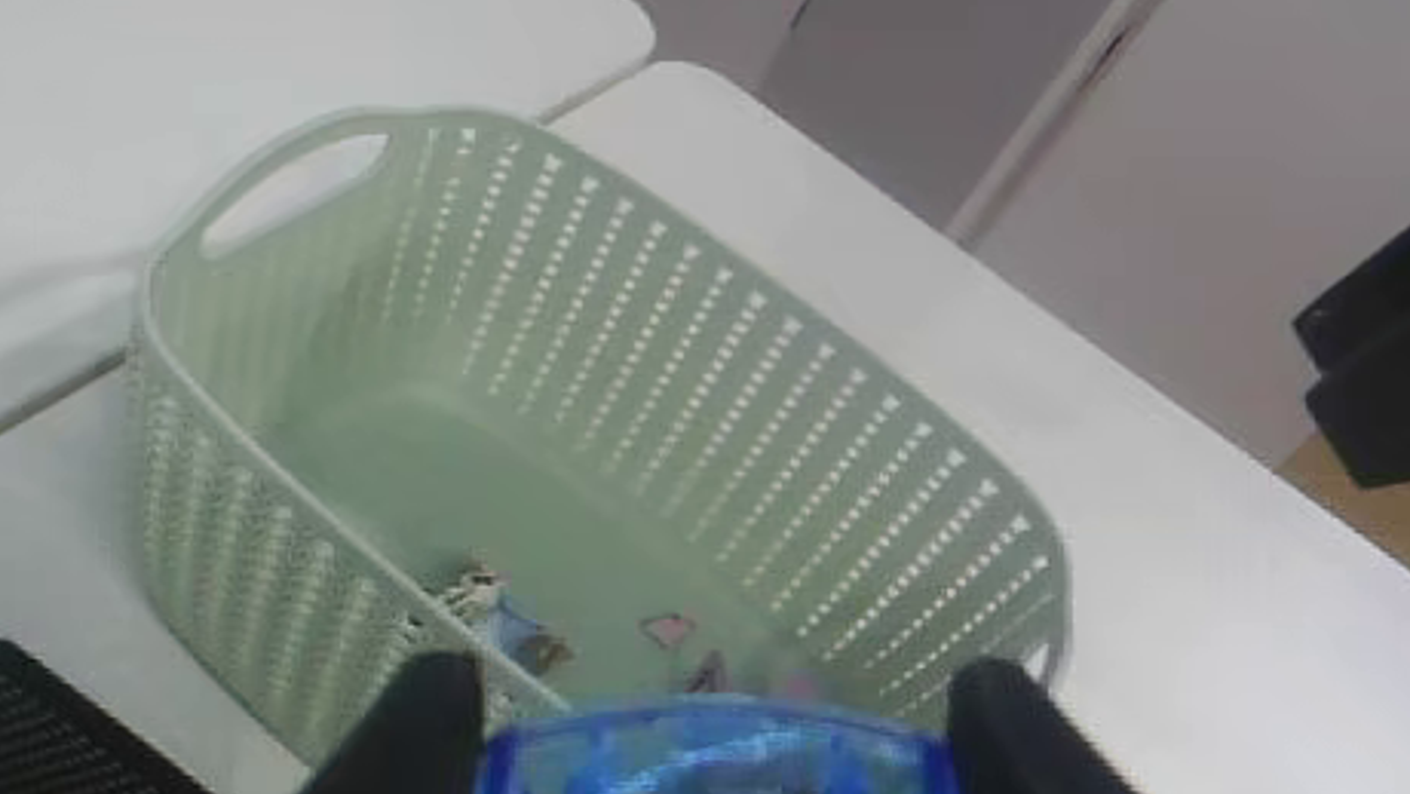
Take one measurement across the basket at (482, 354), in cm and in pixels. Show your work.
True size ~ 19.8 cm
Opposite edges: (130, 446), (932, 407)
Apparent size = sqrt((932 - 130)**2 + (446 - 407)**2) = 803 px
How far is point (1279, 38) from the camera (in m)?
1.29
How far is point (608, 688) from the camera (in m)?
0.40
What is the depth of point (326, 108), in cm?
53.3
